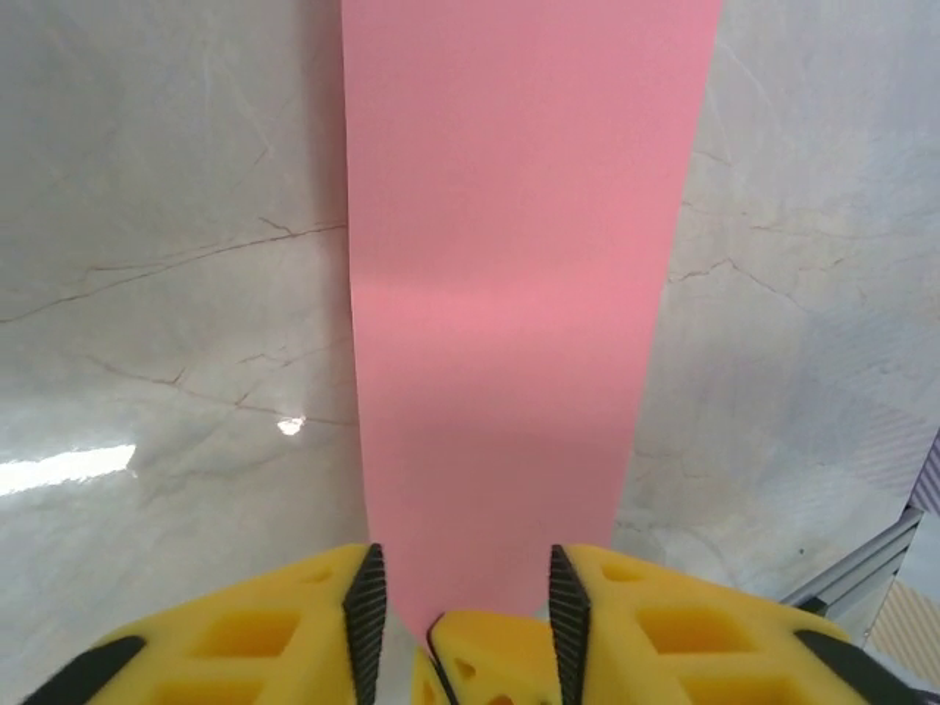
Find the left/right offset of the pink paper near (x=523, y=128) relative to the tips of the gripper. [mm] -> 15 mm right
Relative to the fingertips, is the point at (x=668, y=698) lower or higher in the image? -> lower
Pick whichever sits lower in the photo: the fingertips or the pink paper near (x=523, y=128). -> the fingertips
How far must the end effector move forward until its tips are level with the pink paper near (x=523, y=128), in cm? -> 8.7 cm
